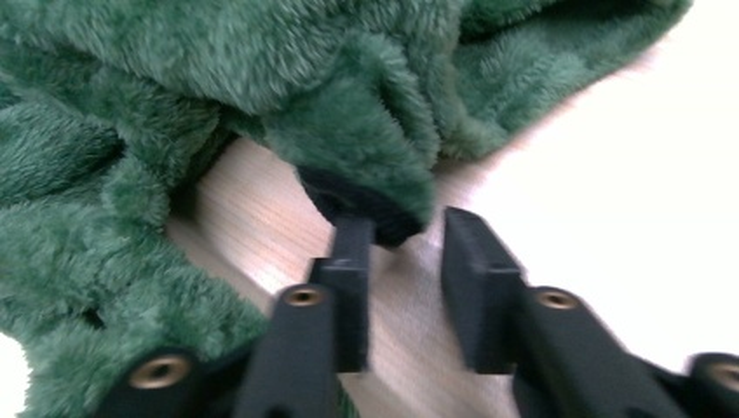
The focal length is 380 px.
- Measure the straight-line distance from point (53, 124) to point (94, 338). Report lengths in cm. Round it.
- About 7cm apart.
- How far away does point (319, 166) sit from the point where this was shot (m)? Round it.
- 0.08m, roughly.
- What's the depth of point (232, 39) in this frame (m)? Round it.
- It's roughly 0.08m from the lens.
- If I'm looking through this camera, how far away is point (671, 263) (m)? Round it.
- Roughly 0.11m from the viewpoint.
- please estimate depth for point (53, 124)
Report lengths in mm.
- Somewhere near 112mm.
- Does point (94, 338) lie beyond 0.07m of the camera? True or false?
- true
